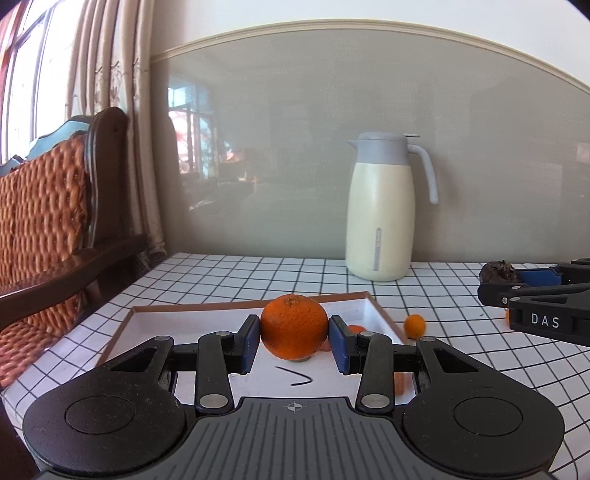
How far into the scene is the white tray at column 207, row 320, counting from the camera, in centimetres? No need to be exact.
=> The white tray at column 207, row 320 sits 35 centimeters from the camera.
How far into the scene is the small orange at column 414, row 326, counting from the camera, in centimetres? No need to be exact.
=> The small orange at column 414, row 326 sits 33 centimeters from the camera.
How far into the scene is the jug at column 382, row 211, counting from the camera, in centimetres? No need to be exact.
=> The jug at column 382, row 211 sits 46 centimeters from the camera.
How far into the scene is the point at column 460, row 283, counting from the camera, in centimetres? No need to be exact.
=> The point at column 460, row 283 sits 48 centimeters from the camera.
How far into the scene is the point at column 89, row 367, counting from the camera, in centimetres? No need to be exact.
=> The point at column 89, row 367 sits 26 centimeters from the camera.
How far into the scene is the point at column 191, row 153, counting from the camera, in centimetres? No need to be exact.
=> The point at column 191, row 153 sits 63 centimeters from the camera.
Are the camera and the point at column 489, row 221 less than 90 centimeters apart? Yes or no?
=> Yes.
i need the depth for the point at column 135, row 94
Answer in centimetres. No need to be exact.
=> The picture puts the point at column 135, row 94 at a depth of 54 centimeters.
